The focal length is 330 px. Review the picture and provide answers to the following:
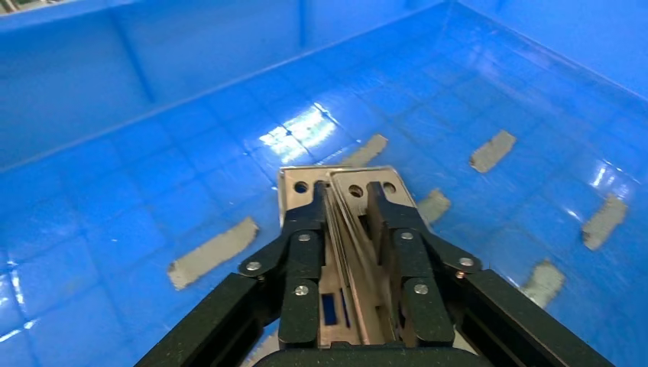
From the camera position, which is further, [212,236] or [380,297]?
[212,236]

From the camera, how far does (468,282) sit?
0.097 meters

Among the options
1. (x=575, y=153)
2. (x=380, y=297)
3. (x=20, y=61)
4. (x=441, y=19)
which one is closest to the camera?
(x=380, y=297)

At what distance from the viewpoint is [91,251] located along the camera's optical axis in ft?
0.544

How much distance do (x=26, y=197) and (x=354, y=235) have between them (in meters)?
0.182

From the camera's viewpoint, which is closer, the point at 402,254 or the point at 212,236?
the point at 402,254

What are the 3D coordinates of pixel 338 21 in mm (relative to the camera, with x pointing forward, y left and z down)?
(274, -12, -137)

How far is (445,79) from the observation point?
0.260m

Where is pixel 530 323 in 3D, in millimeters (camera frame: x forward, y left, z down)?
(80, -50, 33)

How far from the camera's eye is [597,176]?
0.206 meters

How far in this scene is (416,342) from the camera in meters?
0.078

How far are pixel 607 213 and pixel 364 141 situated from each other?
5.78 inches

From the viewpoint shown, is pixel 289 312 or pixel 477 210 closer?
pixel 289 312

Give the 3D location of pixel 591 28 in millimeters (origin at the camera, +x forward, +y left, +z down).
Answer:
(261, -211, -126)

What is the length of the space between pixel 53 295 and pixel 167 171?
8.1cm

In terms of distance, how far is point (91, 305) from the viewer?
15.0 cm

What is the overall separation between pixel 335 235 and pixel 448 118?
0.131 metres

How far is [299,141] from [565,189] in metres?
0.165

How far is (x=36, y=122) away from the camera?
0.186 metres

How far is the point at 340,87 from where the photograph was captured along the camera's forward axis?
0.820 feet

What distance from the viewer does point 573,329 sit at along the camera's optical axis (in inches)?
5.97

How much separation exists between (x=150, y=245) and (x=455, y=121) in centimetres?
20.6

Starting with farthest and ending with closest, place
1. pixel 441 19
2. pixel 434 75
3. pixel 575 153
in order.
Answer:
pixel 441 19
pixel 434 75
pixel 575 153
